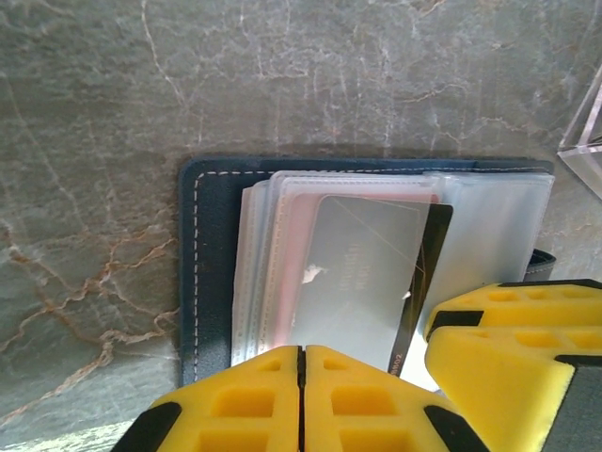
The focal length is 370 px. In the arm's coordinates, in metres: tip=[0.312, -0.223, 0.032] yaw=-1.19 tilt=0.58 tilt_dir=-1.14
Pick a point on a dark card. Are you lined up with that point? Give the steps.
Dark card: at (428, 273)
Where the gripper would land: (276, 336)
Gap right in the picture ≈ 0.058 m
Gap up in the picture ≈ 0.003 m
Picture right, in the arm's axes = (cos(yaw), sin(yaw)) = (cos(-1.19), sin(-1.19)) = (0.372, -0.928)
Picture up, in the arm's axes = (-sin(yaw), cos(yaw)) = (0.928, 0.372)
Move = gap right × picture right + gap up × picture up = 0.058 × (0.372, -0.928) + 0.003 × (0.928, 0.372) = (0.024, -0.053) m
Goal = tip + move = (0.312, -0.223) + (0.024, -0.053) = (0.336, -0.276) m
Length of the move = √(0.024² + (-0.053)²) = 0.058 m
Lined up (within 0.02 m)? 0.058 ≥ 0.02, so no
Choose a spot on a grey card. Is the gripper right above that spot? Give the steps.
Grey card: at (353, 273)
Where the gripper would land: (276, 336)
Gap right in the picture ≈ 0.025 m
Gap up in the picture ≈ 0.012 m
Picture right, in the arm's axes = (cos(yaw), sin(yaw)) = (cos(-1.19), sin(-1.19)) = (0.372, -0.928)
Picture up, in the arm's axes = (-sin(yaw), cos(yaw)) = (0.928, 0.372)
Move = gap right × picture right + gap up × picture up = 0.025 × (0.372, -0.928) + 0.012 × (0.928, 0.372) = (0.020, -0.019) m
Goal = tip + move = (0.312, -0.223) + (0.020, -0.019) = (0.332, -0.242) m
Length of the move = √(0.020² + (-0.019)²) = 0.028 m
Lined up (within 0.02 m)? 0.028 ≥ 0.02, so no
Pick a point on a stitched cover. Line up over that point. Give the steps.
Stitched cover: at (212, 255)
Where the gripper would land: (276, 336)
Gap right in the picture ≈ -0.013 m
Gap up in the picture ≈ 0.027 m
Picture right, in the arm's axes = (cos(yaw), sin(yaw)) = (cos(-1.19), sin(-1.19)) = (0.372, -0.928)
Picture up, in the arm's axes = (-sin(yaw), cos(yaw)) = (0.928, 0.372)
Move = gap right × picture right + gap up × picture up = -0.013 × (0.372, -0.928) + 0.027 × (0.928, 0.372) = (0.020, 0.022) m
Goal = tip + move = (0.312, -0.223) + (0.020, 0.022) = (0.332, -0.201) m
Length of the move = √(0.020² + 0.022²) = 0.030 m
Lined up already (within 0.02 m)? 0.030 ≥ 0.02, so no
